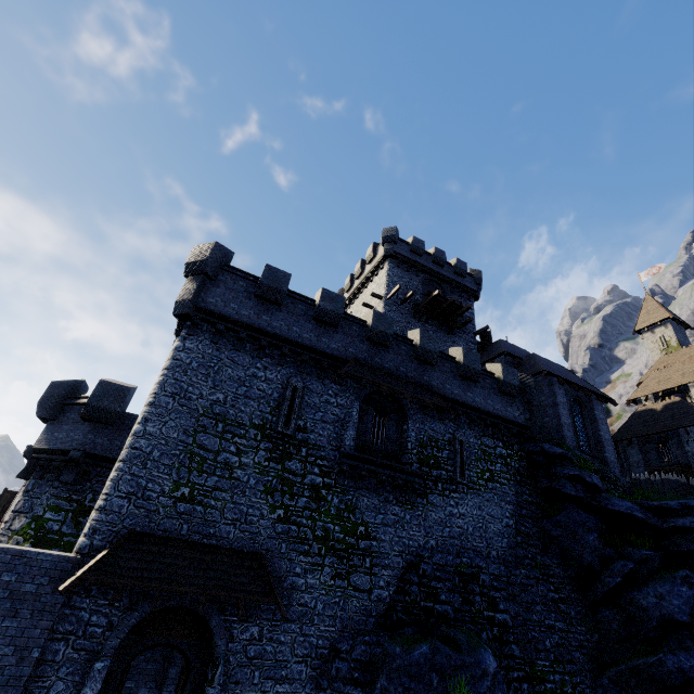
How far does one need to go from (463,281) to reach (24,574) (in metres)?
34.2

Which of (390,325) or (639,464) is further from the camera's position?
(639,464)

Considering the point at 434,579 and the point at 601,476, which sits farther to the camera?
the point at 601,476

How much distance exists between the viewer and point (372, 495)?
49.3 feet

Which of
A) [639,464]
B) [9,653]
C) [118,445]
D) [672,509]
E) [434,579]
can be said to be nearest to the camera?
[9,653]

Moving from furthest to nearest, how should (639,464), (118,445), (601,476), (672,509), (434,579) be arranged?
(639,464), (601,476), (672,509), (118,445), (434,579)

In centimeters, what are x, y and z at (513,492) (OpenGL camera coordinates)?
(884, -775, -1844)

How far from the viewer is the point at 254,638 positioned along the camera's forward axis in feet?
36.8

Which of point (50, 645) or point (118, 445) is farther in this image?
point (118, 445)

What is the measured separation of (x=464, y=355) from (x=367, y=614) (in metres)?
13.4

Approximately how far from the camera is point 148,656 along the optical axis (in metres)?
14.1

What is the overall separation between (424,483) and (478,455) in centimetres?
403

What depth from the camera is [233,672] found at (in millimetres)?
10633

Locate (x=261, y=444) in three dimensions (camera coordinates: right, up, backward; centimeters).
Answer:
(-343, -391, -1397)

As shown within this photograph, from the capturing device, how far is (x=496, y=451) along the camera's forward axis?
63.0 ft

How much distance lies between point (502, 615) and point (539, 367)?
15.6 metres

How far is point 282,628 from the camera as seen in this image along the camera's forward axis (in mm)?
11633

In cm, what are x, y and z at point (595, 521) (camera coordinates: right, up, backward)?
(1317, -921, -1836)

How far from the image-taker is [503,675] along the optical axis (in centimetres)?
1312

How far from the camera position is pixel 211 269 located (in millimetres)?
15672

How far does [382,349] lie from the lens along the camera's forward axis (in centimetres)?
1834

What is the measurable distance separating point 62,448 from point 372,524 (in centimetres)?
1388

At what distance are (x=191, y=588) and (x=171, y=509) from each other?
99.4 inches
